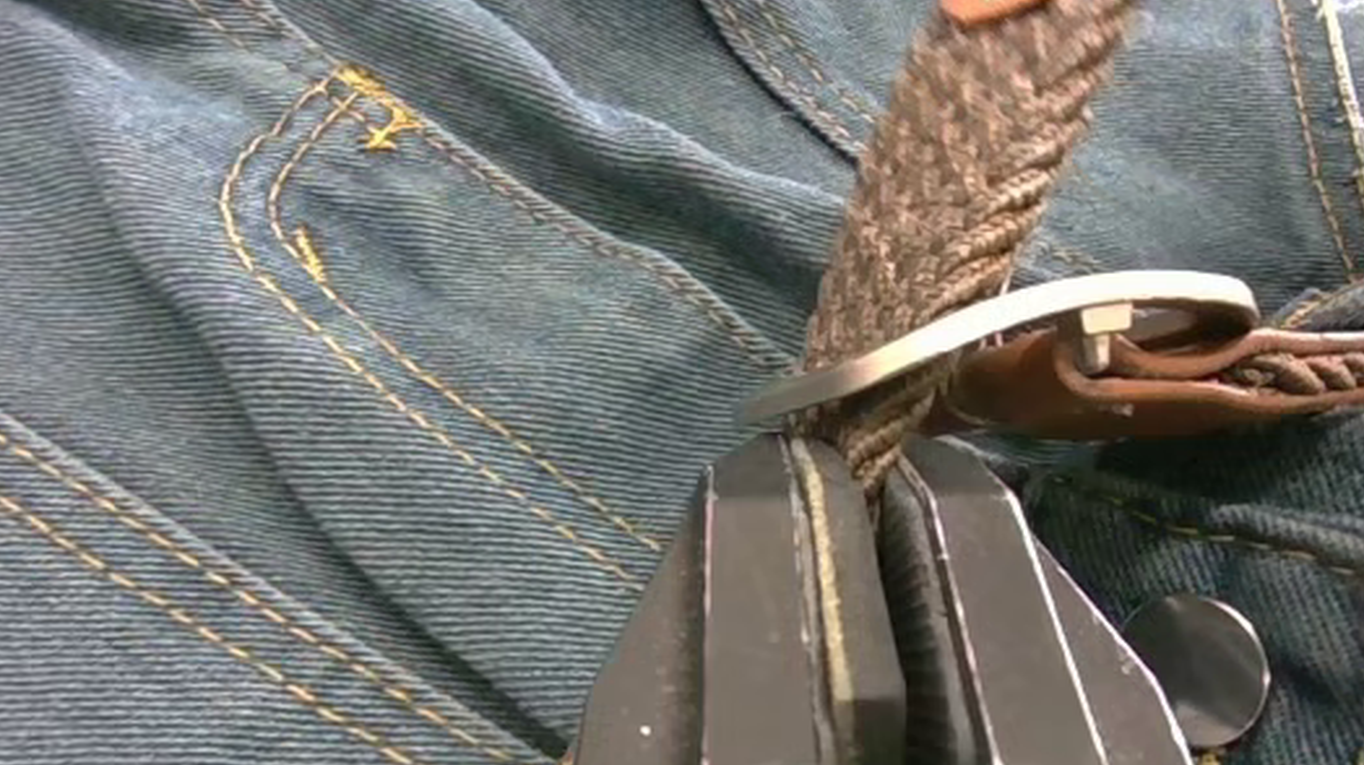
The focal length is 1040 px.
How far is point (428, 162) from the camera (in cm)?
16.8
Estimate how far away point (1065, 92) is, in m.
0.087
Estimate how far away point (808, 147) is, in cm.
19.0
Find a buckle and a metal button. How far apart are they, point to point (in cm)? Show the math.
Buckle: at (959, 331), depth ~ 8.1 cm
Metal button: at (1198, 664), depth ~ 9.6 cm
Difference in the image plane ~ 3.9 cm
Depth difference = 9.6 - 8.1 = 1.5 cm
Straight-line distance = sqrt(difference in the image plane**2 + depth difference**2) = sqrt(3.9**2 + 1.5**2) = 4.2 cm
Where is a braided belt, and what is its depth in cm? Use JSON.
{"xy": [951, 196], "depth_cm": 8.8}
